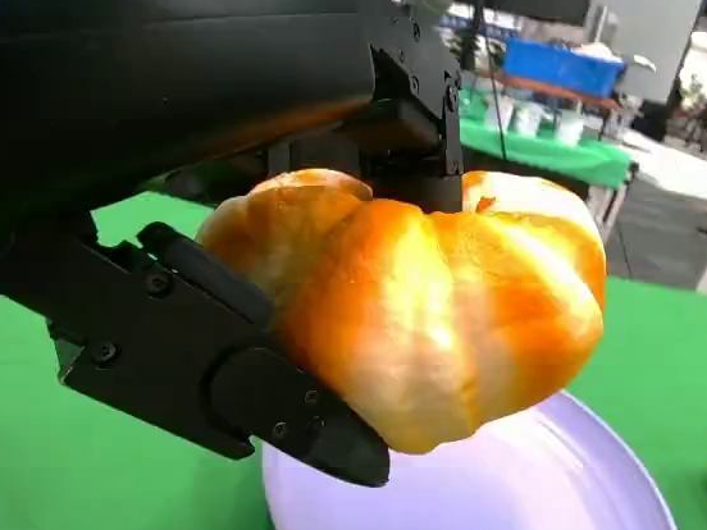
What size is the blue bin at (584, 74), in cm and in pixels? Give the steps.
Real size: about 23.6 cm
Edges: (506, 55), (616, 81)
Apparent size = sqrt((616 - 506)^2 + (81 - 55)^2) = 113 px
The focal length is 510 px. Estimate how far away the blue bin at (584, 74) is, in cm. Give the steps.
Depth = focal length * real size / apparent size = 510 * 23.6 / 113 = 106.5 cm
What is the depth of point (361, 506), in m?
0.228
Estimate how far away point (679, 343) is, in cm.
46.8
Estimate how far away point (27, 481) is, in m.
0.214
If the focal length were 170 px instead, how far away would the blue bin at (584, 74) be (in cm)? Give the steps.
Depth = focal length * real size / apparent size = 170 * 23.6 / 113 = 35.5 cm
